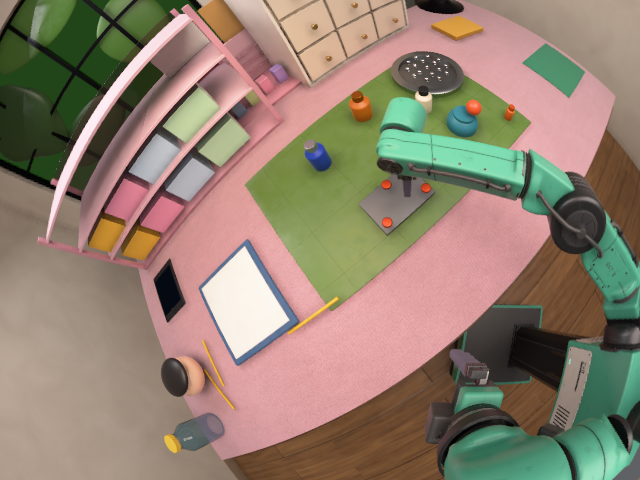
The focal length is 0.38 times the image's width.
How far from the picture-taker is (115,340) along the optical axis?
131.5 centimetres

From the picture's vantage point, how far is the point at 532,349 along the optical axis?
0.620m

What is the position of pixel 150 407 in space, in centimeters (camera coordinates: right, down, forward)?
(-126.8, 125.3, 117.4)

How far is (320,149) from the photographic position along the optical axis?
2.134 feet

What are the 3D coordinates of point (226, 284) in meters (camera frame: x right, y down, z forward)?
(-0.307, 0.146, 0.743)

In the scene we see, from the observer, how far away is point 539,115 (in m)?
0.509

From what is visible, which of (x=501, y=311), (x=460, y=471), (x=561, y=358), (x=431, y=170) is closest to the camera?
(x=460, y=471)

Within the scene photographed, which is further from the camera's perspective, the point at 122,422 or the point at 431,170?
the point at 122,422

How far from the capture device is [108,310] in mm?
1425

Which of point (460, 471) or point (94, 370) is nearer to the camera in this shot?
point (460, 471)

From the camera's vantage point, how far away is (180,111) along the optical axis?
59.8 cm

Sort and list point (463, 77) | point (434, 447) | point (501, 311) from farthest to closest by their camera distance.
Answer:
point (434, 447), point (501, 311), point (463, 77)

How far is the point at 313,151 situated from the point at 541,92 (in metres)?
0.929

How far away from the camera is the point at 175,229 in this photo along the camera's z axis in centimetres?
91.8

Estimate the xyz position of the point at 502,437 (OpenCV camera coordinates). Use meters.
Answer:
(0.119, 0.128, 0.086)

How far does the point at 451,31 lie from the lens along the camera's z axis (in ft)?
2.202

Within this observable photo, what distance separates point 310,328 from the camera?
0.632 m

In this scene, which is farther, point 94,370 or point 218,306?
point 94,370

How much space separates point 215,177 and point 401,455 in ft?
6.041

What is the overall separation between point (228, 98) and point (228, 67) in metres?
0.252

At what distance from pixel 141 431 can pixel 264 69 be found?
2.385 metres

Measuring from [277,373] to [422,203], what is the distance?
2.068ft

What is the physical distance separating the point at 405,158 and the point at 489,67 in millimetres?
855
